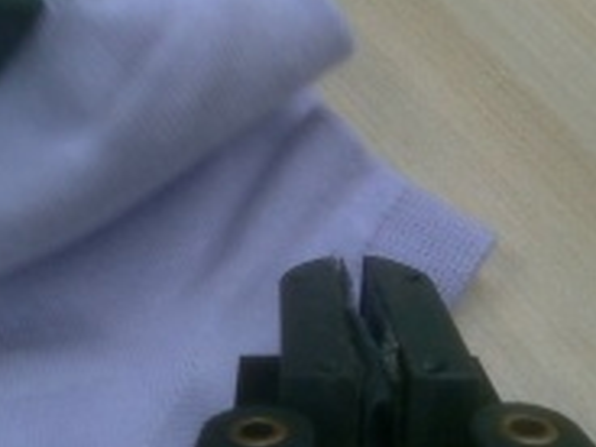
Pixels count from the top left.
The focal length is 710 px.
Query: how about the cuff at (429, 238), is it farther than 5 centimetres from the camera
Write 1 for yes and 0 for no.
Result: 1
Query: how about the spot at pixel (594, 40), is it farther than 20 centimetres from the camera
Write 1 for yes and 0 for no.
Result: 0
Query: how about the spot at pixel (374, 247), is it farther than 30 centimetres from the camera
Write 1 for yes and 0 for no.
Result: 0
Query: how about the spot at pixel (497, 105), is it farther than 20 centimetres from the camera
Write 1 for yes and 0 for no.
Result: 0
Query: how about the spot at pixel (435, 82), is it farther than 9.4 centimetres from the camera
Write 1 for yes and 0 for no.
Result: 1
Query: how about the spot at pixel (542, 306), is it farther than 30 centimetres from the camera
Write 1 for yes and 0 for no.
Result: 0
